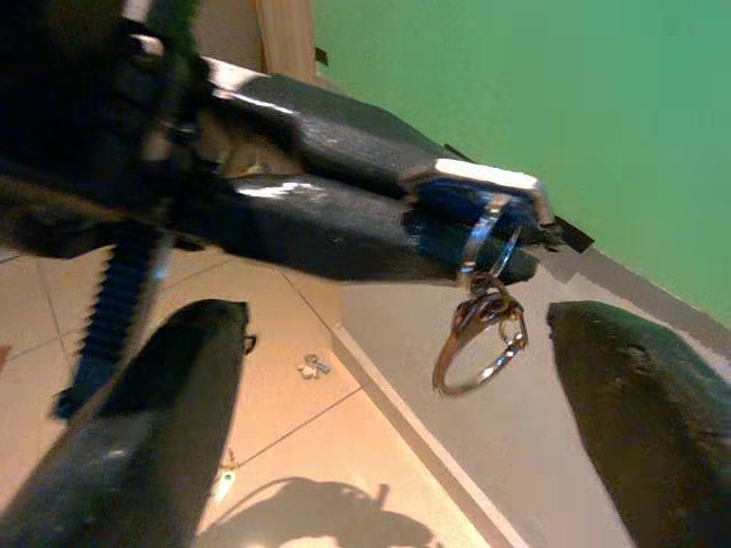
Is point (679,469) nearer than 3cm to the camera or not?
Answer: No
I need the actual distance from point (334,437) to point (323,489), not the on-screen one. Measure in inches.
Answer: I'd say 3.8in.
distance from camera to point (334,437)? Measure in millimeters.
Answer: The depth is 916mm.
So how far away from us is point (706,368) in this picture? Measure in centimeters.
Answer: Depth: 6.9cm.
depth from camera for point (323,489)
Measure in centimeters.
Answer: Looks like 85.9cm.
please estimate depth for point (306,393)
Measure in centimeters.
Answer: I'd say 97.7cm.
